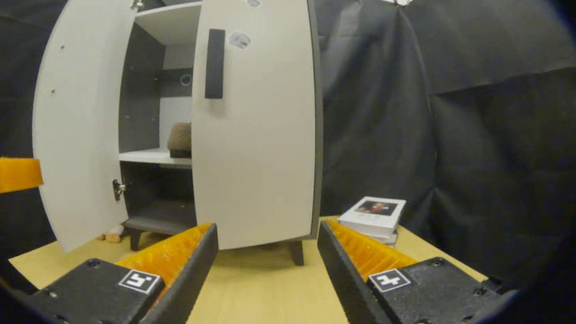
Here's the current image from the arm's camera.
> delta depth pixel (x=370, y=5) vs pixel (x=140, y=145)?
354 mm
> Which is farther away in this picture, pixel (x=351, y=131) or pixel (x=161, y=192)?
Pixel (x=351, y=131)
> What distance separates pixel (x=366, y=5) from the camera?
911 mm
